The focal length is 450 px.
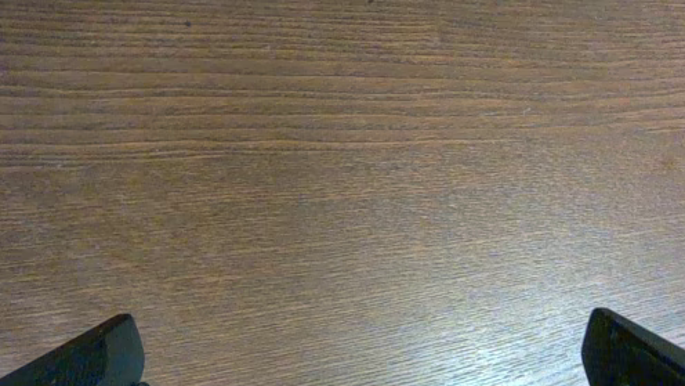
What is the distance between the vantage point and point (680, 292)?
27.6 centimetres

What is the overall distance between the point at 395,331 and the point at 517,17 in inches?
7.09

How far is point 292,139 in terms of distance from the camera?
214 millimetres

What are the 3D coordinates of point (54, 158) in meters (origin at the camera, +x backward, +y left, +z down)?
(-0.193, 0.121, -0.015)

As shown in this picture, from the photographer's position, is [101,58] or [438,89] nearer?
[101,58]

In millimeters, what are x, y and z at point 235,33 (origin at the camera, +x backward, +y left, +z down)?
(-205, 49, -73)

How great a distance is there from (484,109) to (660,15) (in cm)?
13.6

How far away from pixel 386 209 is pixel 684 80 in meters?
0.210

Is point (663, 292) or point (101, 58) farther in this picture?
point (663, 292)

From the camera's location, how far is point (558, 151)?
24.8 centimetres

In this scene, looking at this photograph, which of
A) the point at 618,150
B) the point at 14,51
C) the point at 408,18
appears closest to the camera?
the point at 14,51

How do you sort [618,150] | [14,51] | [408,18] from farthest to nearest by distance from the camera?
[618,150] > [408,18] > [14,51]

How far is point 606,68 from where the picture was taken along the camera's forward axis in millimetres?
251

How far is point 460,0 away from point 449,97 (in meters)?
0.051

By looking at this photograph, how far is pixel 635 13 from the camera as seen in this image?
0.831ft

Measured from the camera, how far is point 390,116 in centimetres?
22.4

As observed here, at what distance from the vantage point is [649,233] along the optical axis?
26.7 centimetres

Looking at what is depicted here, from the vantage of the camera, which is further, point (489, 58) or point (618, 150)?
point (618, 150)

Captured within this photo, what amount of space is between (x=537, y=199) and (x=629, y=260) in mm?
77

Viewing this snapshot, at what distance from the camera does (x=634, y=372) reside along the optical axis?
0.075 meters

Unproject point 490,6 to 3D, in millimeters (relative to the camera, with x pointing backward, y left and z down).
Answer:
(-232, -79, -100)

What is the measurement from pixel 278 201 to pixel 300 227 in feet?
0.054

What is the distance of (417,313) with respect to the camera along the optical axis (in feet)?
0.773
